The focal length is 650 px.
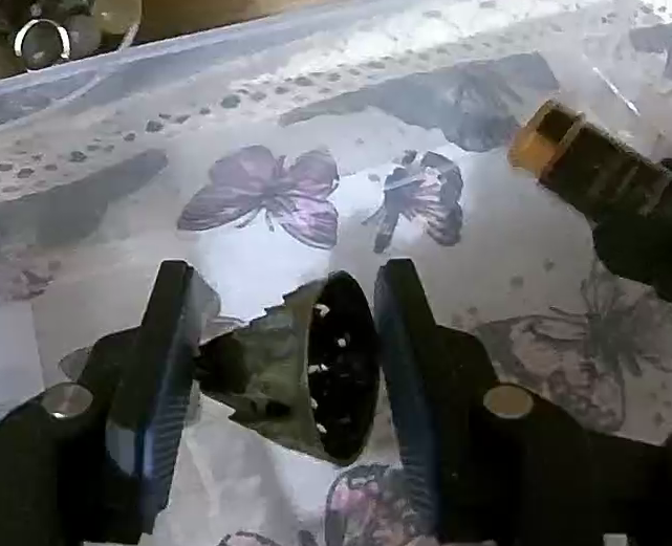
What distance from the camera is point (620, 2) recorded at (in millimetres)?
227

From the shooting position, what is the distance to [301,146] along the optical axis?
0.24 metres

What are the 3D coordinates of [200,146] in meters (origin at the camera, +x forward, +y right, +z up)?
(0.233, -0.050, 0.047)

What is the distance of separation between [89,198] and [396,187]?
110mm

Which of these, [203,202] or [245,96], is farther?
[245,96]

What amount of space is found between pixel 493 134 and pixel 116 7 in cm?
15.3

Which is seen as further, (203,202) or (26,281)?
(203,202)

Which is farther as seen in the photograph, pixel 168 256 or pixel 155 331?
pixel 168 256

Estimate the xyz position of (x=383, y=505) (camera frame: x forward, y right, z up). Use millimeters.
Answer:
(170, 13, -65)

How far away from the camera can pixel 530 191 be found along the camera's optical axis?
0.761ft

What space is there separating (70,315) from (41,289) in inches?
0.58

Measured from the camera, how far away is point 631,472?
7.4 cm

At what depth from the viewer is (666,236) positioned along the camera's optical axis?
0.14m

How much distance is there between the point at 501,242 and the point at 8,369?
0.17m

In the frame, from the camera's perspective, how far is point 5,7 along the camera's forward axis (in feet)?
0.62

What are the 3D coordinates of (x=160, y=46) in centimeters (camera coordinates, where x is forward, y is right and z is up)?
(15.8, -4.6, 5.9)

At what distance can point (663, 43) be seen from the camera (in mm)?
215

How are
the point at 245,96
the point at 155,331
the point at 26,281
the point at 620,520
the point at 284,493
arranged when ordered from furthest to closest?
the point at 245,96 > the point at 26,281 > the point at 284,493 > the point at 155,331 > the point at 620,520

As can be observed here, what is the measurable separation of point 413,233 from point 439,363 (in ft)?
0.43

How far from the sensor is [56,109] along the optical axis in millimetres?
158

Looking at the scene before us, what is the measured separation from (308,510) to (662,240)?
11.3cm

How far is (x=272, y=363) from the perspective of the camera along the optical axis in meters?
0.10

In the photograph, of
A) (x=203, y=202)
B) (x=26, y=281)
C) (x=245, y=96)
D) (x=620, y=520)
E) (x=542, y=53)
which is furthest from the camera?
(x=542, y=53)
